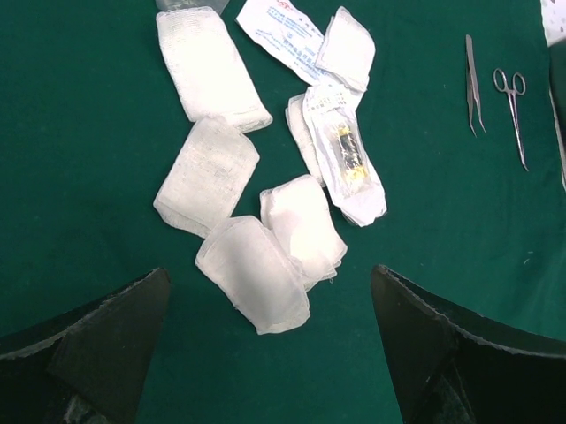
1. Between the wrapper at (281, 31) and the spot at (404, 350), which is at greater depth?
The wrapper at (281, 31)
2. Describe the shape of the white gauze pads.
rectangular with rounded corners
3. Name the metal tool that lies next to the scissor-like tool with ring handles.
the tweezers
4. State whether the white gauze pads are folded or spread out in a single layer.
The white gauze pads are folded.
